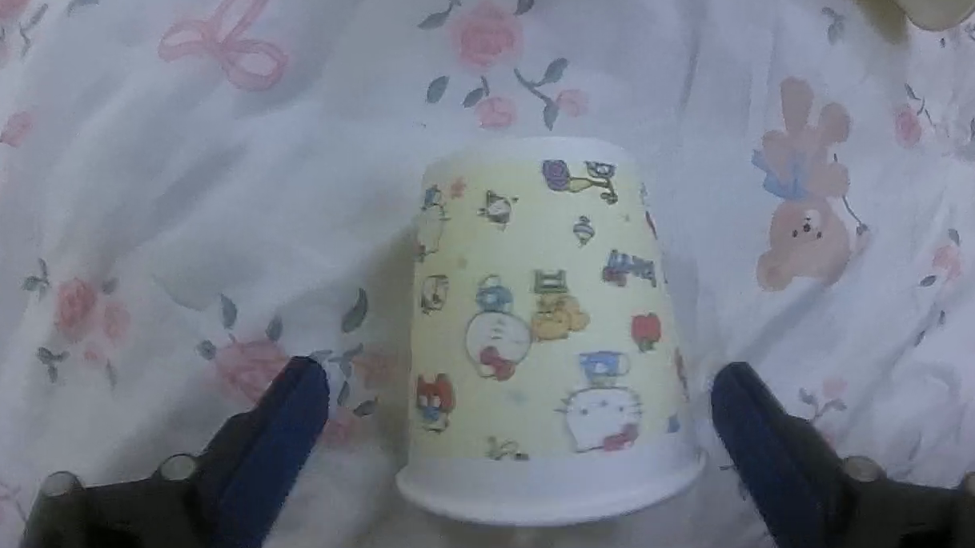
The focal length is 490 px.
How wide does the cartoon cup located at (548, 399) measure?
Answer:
It measures about 5.4 cm.
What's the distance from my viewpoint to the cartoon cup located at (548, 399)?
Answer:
It's about 8.2 cm away.
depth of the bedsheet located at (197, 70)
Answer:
It's roughly 12.0 cm from the lens.
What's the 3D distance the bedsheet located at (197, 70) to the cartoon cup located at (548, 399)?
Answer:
roughly 13.3 cm
